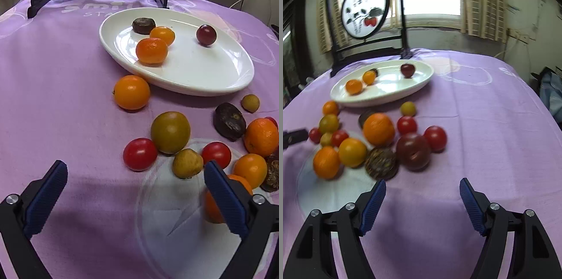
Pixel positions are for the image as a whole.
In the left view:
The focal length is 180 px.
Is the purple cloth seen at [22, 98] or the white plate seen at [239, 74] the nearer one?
purple cloth

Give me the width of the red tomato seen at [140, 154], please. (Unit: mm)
30

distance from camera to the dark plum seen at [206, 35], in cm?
26.6

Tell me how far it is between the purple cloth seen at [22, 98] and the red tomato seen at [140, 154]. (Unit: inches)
6.3

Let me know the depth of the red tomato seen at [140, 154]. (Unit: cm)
14.3

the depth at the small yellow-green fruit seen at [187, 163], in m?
0.144

